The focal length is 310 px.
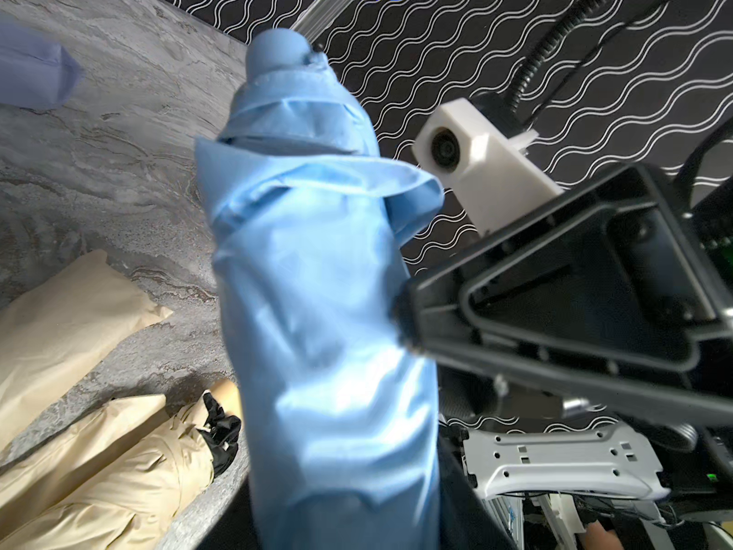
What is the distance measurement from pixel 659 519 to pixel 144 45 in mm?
776

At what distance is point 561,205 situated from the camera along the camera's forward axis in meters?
0.087

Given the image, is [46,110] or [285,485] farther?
[46,110]

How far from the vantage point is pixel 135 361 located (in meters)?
0.267

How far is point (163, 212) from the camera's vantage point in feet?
1.099

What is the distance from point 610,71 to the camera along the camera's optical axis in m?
0.484

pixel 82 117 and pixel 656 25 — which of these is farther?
pixel 656 25

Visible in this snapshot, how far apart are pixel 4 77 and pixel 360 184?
340 millimetres

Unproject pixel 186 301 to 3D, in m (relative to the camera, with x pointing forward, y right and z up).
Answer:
(0.323, -0.192, -0.026)

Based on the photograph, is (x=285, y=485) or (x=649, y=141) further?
(x=649, y=141)

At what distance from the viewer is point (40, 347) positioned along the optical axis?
0.186 metres

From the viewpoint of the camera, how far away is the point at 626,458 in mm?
343

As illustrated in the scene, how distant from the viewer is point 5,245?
221mm

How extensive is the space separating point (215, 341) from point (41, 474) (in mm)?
154

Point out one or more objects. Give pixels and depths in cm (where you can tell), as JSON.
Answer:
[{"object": "light blue umbrella", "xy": [287, 109], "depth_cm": 8.5}, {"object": "light blue sleeve", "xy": [330, 404]}, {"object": "flat cream sleeve", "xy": [20, 343], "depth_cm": 18.1}]

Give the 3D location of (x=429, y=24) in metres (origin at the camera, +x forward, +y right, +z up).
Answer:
(0.587, 0.124, 0.462)

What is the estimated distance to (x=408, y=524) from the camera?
64mm

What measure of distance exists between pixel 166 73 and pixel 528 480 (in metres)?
0.666
